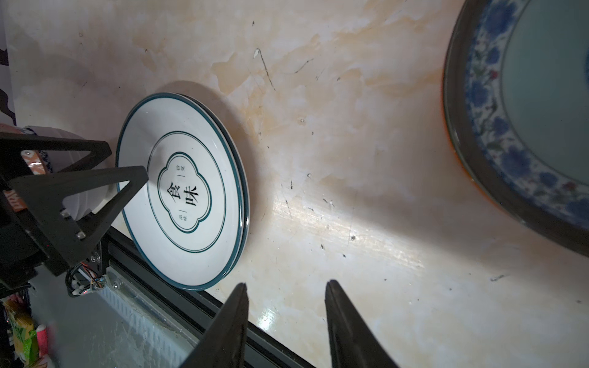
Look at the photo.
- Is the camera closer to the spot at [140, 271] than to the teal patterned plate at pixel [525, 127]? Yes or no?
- No.
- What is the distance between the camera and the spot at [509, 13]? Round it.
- 9 cm.
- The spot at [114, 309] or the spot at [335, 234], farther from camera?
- The spot at [114, 309].
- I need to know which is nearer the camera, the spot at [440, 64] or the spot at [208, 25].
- The spot at [440, 64].
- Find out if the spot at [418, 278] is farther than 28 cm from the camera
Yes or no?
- No.
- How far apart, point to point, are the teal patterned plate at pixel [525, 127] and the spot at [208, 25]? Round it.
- 23 cm.
